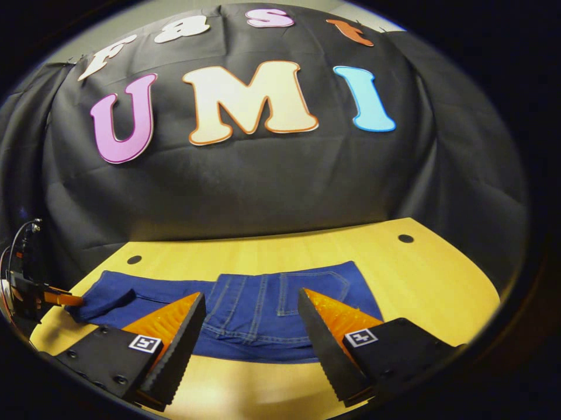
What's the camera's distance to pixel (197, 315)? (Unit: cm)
Somewhere near 10.5 cm.
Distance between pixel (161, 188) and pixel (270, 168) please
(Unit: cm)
Around 34.0 cm.
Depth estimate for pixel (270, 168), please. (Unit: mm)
516 mm.
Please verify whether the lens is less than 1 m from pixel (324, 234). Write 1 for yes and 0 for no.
1
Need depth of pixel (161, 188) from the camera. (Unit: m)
0.484 m, roughly.
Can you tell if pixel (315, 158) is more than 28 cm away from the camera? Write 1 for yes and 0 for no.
1
